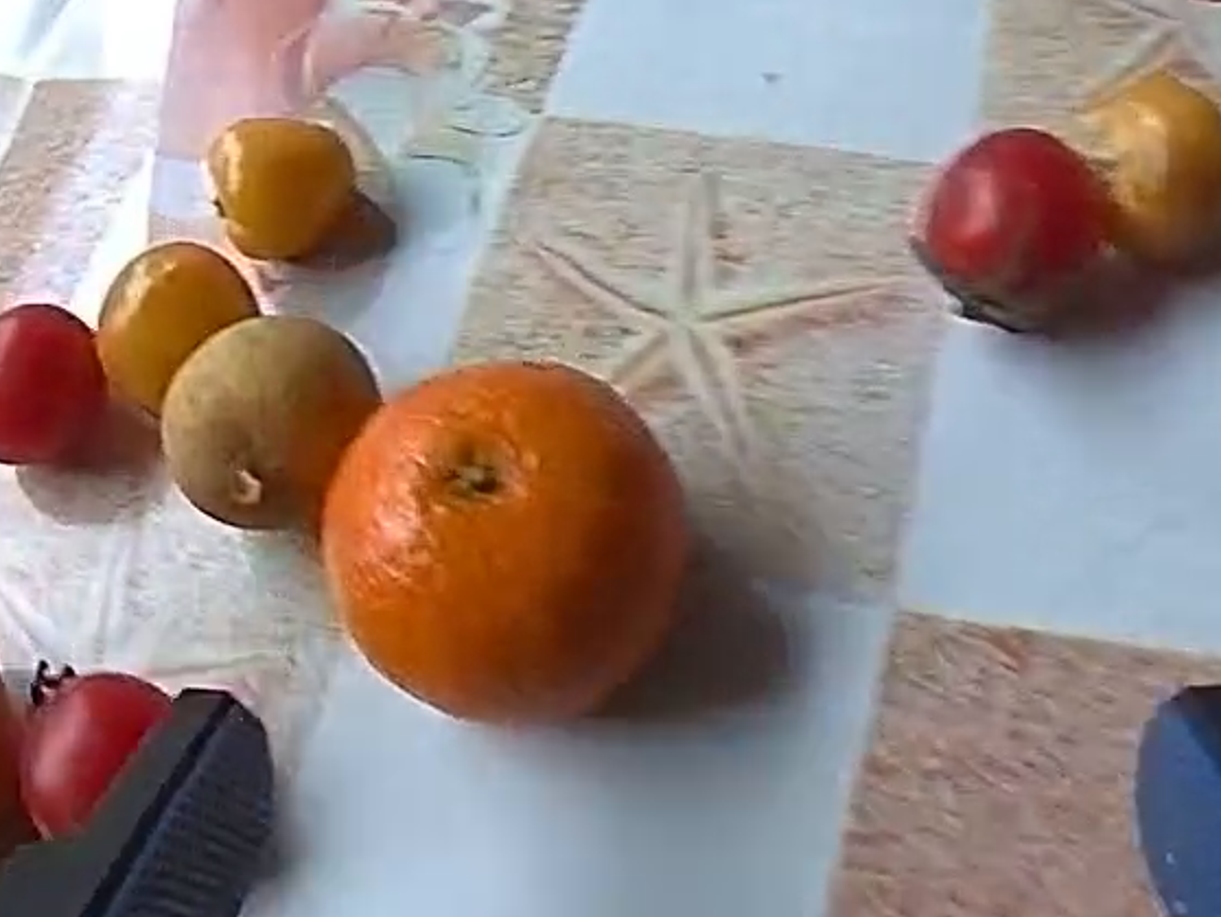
The orange near 508,517 measures 3.8 centimetres across.
In the comparison between the orange near 508,517 and the small red tomato near 33,397, the closer to the camera is the orange.
The segment joining the orange near 508,517 and the small red tomato near 33,397 has a length of 7.8 centimetres.
